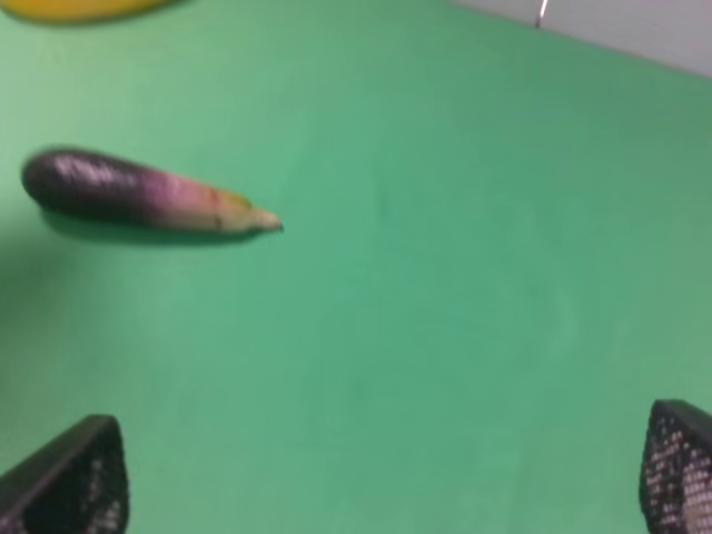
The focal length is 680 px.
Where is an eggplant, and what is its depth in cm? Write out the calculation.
Position in the image: (75, 183)
Edge pixels: (22, 170), (281, 228)
Span in pixels = sqrt((281 - 22)**2 + (228 - 170)**2) = 265 px
Real span ~ 17.4 cm
Depth = focal length * real span / span in pixels = 680 * 17.4 / 265 = 44.6 cm
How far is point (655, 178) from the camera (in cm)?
53.2
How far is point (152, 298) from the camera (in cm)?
44.2
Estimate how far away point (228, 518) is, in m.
0.364
